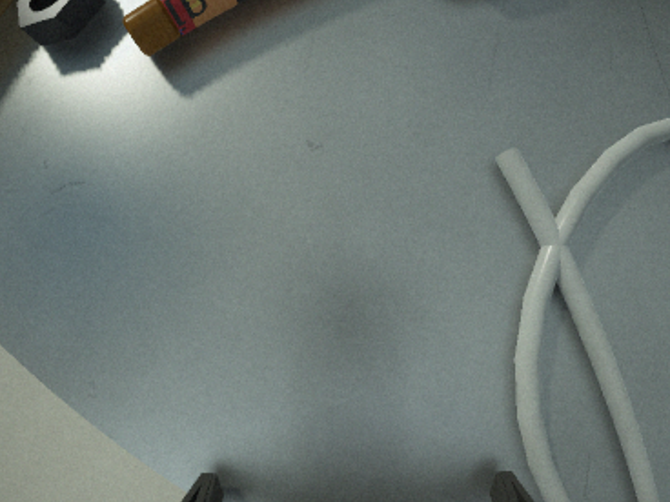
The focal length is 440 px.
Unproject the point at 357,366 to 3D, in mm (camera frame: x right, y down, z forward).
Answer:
(5, 27, 99)

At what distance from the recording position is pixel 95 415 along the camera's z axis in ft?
0.325

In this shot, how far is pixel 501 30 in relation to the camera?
111 millimetres

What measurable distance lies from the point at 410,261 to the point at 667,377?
8.3 cm

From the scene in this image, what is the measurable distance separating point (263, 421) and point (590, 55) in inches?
5.49

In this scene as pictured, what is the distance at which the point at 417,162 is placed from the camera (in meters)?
0.105

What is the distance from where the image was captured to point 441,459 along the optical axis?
0.311 feet

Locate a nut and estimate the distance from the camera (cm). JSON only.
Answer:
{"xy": [64, 11], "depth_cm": 10.5}

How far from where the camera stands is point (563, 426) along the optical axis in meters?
0.095

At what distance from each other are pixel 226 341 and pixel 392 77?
79 millimetres

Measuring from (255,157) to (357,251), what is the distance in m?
0.035

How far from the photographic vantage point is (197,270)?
0.103 m

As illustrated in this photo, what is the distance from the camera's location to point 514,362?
9.8cm

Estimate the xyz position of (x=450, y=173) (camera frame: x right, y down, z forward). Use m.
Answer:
(0.028, -0.020, 0.105)

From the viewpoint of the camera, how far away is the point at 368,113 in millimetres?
108

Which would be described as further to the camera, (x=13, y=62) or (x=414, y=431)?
(x=13, y=62)
